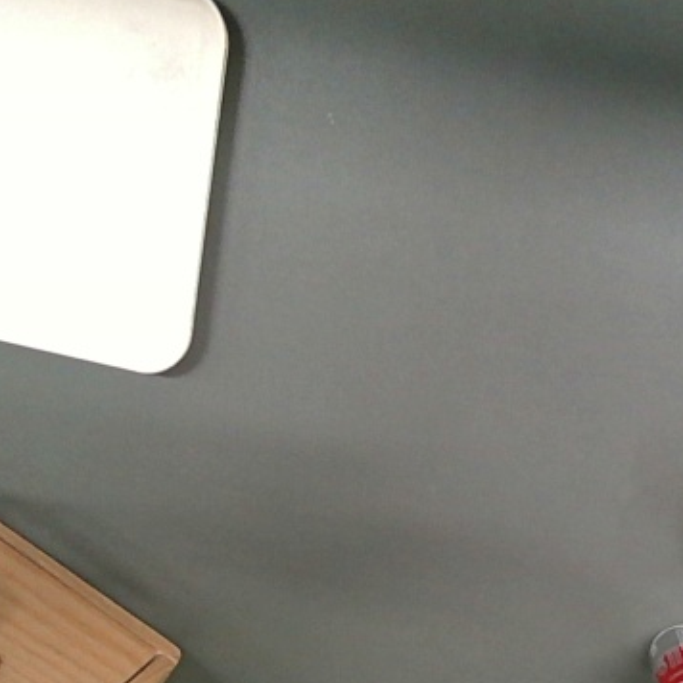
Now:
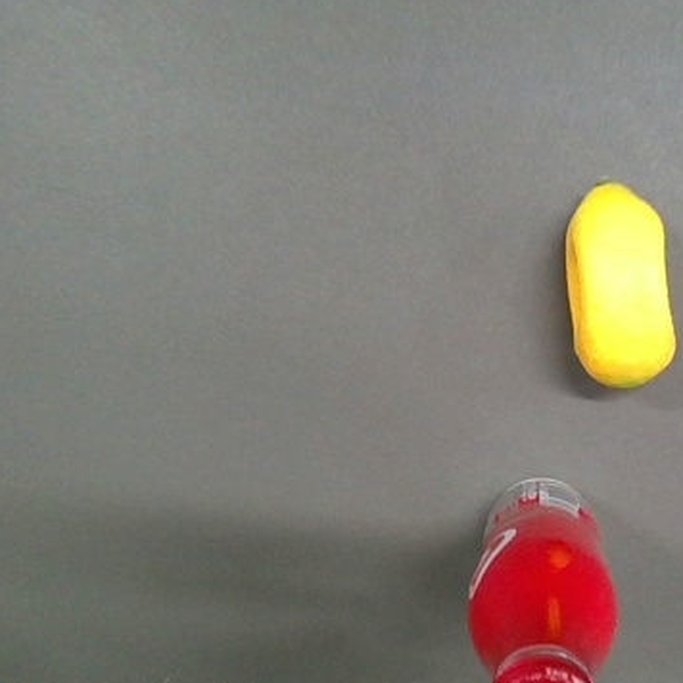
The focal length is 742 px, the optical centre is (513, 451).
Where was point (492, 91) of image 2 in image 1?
[670, 394]
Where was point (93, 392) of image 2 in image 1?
[409, 560]
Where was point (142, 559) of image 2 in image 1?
[430, 659]
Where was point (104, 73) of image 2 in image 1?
[433, 376]
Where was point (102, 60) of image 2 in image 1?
[432, 368]
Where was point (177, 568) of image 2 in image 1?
[451, 665]
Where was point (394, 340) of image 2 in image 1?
[598, 538]
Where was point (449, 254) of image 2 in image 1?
[637, 489]
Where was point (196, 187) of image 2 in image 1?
[484, 443]
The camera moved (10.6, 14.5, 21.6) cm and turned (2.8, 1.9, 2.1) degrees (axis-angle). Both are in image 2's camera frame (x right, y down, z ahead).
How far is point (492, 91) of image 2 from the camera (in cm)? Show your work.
Same point in image 1: (670, 394)
Lens distortion: small
With the camera's turn undone = (670, 394) rotated by (-2.8, -1.9, -2.1) degrees = (643, 425)
Parallax in y = 425 - 91 = 334 px
Pixels from centre = 425 - 451 = -26 px
Depth = (focal length * move down - pixels from centre * move ahead) / parallax = (742 * 14.5 - (-26) * 21.6) / 334 = (10759 - (-561.6)) / 334 = 11320.6 / 334 = 33.9 cm
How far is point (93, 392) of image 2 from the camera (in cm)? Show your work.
Same point in image 1: (409, 560)
Lens distortion: small
With the camera's turn undone = (409, 560) rotated by (-2.8, -1.9, -2.1) degrees = (388, 602)
Parallax in x = 388 - 93 = 295 px
Pixels from centre = 388 - 513 = -125 px
Depth = (focal length * move right - pixels from centre * move ahead) / parallax = (742 * 10.6 - (-125) * 21.6) / 295 = (7865.2 - (-2700)) / 295 = 10565.2 / 295 = 35.8 cm
